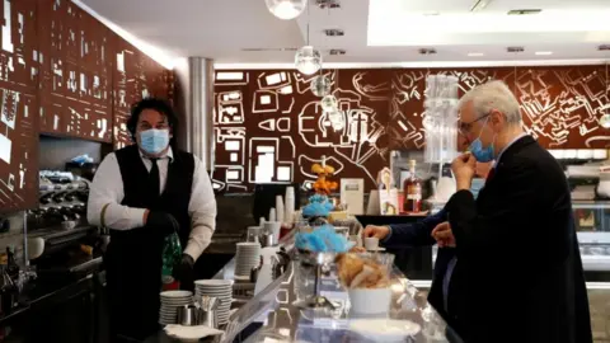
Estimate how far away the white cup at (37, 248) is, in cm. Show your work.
Edge pixels: (36, 236), (36, 258)
True span: about 14.9 cm
Apparent span = 258 - 236 = 22 px
Focal length: about 650 px
Depth = focal length * true span / apparent span = 650 * 14.9 / 22 = 440.2 cm
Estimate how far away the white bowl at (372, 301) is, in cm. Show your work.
Edge pixels: (349, 301), (391, 300)
True span: about 9.9 cm
Apparent span = sqrt((391 - 349)^2 + (301 - 300)^2) = 42 px
Depth = focal length * true span / apparent span = 650 * 9.9 / 42 = 153.2 cm
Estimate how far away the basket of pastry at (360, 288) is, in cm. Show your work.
Edge pixels: (362, 253), (362, 316)
True span: about 15.3 cm
Apparent span = 316 - 253 = 63 px
Depth = focal length * true span / apparent span = 650 * 15.3 / 63 = 157.9 cm
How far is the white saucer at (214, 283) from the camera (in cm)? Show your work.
Edge pixels: (194, 282), (233, 283)
True span: about 12.4 cm
Apparent span = sqrt((233 - 194)^2 + (283 - 282)^2) = 39 px
Depth = focal length * true span / apparent span = 650 * 12.4 / 39 = 206.7 cm
